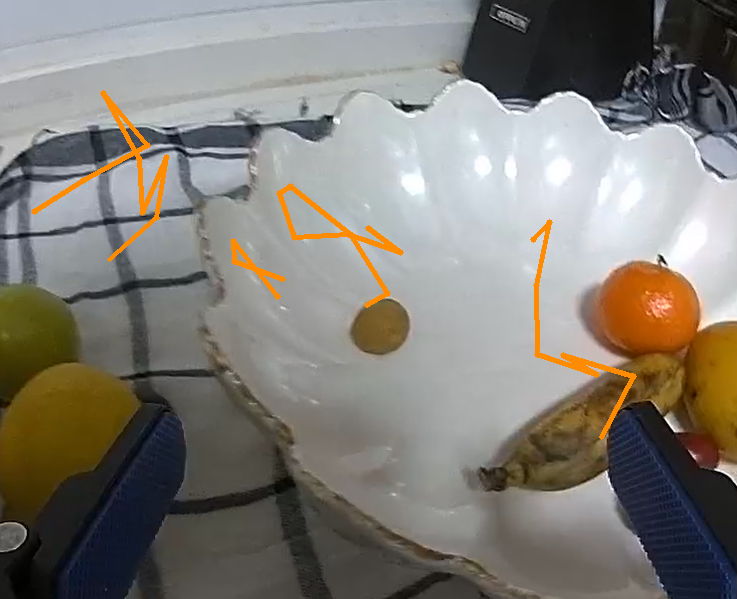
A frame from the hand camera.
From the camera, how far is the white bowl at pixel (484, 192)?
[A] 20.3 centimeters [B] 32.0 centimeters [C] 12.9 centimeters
B
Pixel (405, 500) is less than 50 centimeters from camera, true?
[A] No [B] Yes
B
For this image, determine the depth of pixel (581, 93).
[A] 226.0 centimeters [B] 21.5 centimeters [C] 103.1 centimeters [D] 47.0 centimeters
D
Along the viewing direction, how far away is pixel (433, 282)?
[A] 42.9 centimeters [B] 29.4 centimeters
B
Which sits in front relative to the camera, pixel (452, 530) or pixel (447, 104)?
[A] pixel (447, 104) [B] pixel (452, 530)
B
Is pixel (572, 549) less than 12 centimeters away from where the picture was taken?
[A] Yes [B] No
B
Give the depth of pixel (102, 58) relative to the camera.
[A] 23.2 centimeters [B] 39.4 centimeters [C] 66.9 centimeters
B
